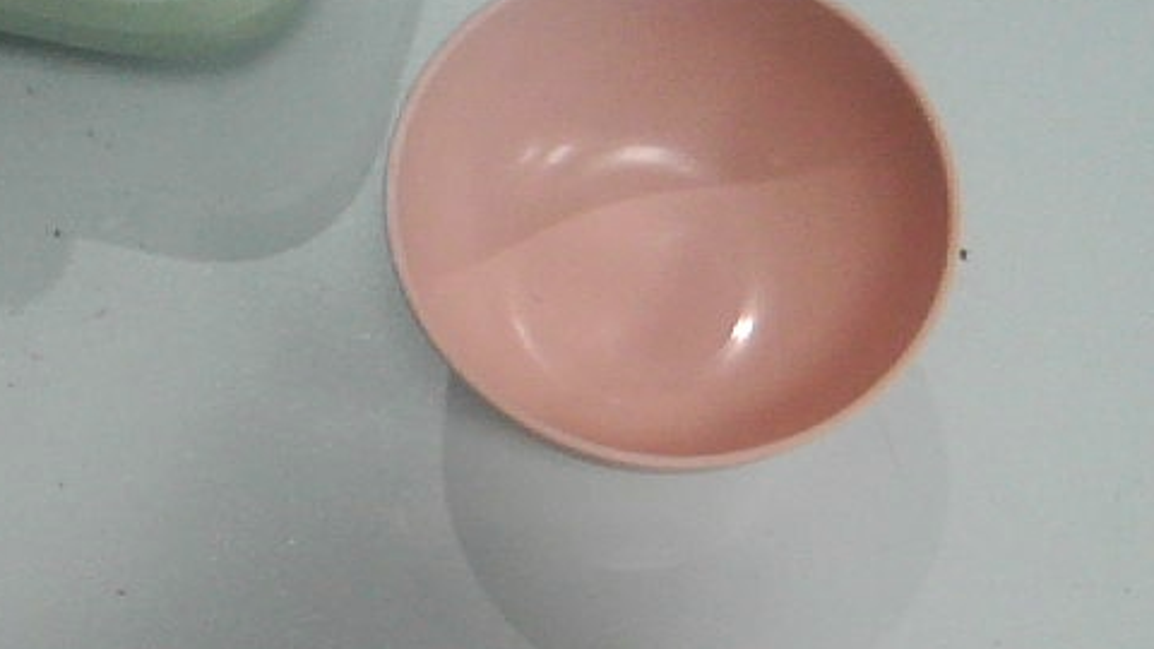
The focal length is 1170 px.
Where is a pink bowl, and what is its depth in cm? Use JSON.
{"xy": [674, 231], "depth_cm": 31.7}
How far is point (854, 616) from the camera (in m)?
0.30
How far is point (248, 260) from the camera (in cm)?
33.2
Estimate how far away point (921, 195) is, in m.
0.28
